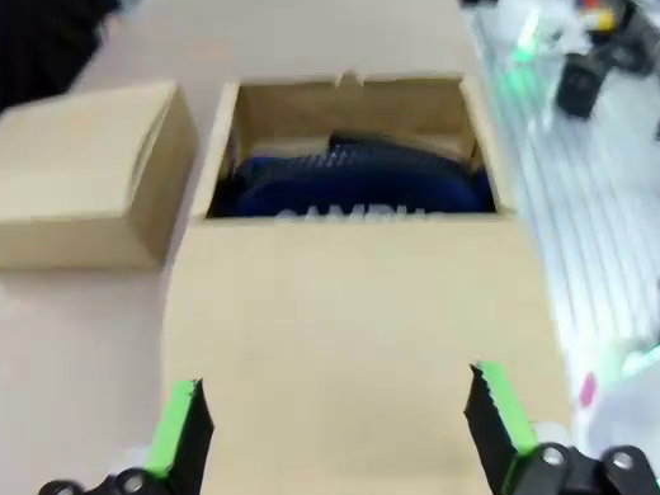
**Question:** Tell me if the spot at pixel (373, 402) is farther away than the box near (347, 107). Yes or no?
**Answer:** no

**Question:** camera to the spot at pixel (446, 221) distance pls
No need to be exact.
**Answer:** 0.31 m

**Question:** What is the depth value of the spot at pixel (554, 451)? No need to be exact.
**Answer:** 0.09 m

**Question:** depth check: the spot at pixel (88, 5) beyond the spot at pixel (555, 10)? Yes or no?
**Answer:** no

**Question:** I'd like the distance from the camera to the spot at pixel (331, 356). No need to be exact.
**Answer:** 0.27 m

